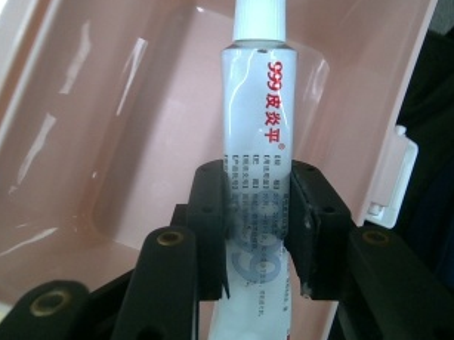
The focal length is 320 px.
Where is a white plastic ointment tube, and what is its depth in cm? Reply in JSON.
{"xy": [252, 315], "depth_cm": 10.1}
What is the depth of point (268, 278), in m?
0.098
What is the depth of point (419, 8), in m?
0.150
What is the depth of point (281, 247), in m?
0.098
